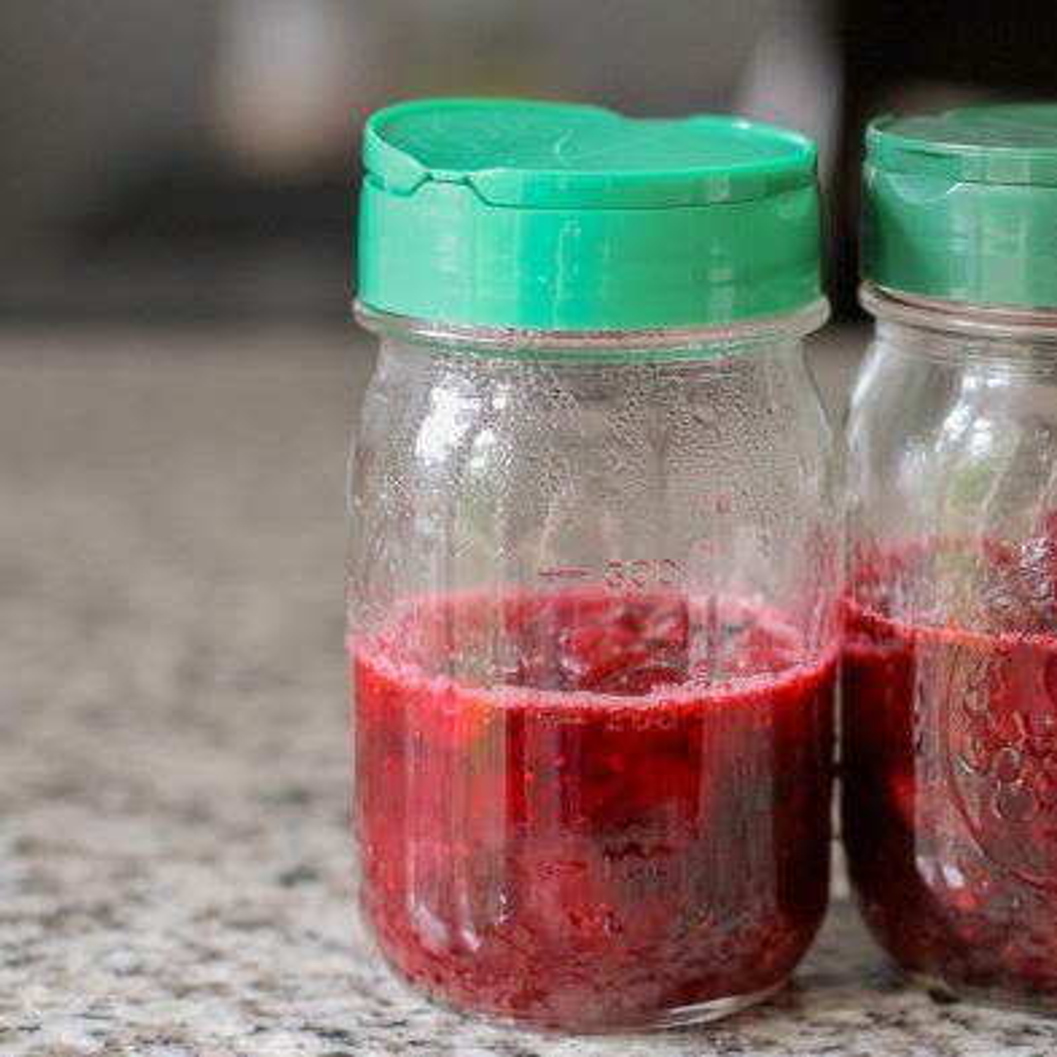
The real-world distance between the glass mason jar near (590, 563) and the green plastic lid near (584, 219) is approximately 6cm.
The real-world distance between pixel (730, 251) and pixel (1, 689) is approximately 27cm.
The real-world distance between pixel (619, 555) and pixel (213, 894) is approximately 12cm.
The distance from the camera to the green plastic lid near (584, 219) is 59cm.
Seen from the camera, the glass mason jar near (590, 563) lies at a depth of 62cm.
